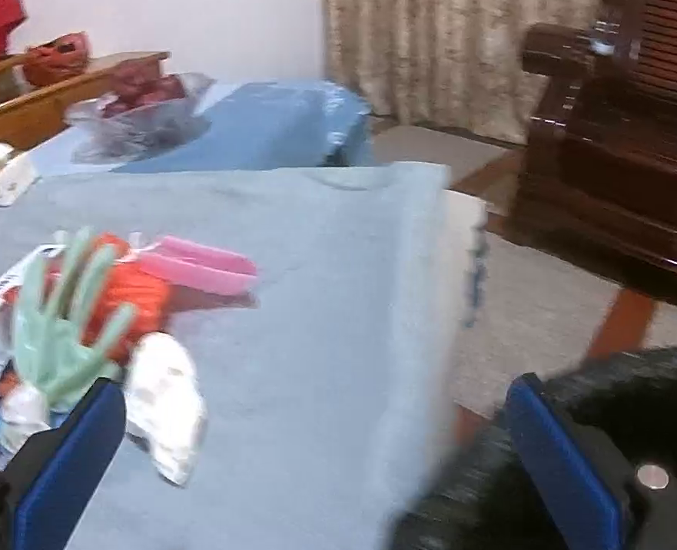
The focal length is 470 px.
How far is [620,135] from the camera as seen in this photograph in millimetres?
1096

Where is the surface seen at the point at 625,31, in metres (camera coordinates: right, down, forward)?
(1.020, -0.826, 1.262)

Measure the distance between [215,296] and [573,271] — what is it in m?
1.124

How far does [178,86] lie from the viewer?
2.392 feet

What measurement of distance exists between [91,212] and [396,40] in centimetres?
207.8

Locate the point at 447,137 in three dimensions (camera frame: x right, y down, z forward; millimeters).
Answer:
(532, -658, 2167)

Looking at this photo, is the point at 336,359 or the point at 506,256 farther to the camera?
the point at 506,256

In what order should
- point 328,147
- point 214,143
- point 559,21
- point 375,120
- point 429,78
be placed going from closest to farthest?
point 214,143
point 328,147
point 559,21
point 429,78
point 375,120

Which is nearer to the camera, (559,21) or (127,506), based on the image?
(127,506)

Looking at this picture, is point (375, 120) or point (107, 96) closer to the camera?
point (107, 96)

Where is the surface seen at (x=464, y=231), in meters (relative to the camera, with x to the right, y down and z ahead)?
(0.133, -0.044, 0.482)

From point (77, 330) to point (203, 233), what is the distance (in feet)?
0.706

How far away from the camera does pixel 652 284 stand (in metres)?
1.109

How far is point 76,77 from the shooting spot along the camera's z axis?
4.060ft

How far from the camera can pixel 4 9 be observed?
97.9cm

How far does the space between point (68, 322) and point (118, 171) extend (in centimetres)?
46.6

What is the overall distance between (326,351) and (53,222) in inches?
16.46

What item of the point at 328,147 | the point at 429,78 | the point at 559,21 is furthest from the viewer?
the point at 429,78

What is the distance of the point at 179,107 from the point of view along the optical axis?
2.203ft

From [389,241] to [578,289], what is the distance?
0.964 metres

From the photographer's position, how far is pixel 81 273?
0.270 metres

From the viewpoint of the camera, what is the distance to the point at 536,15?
1.669 metres

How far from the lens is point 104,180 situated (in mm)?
575
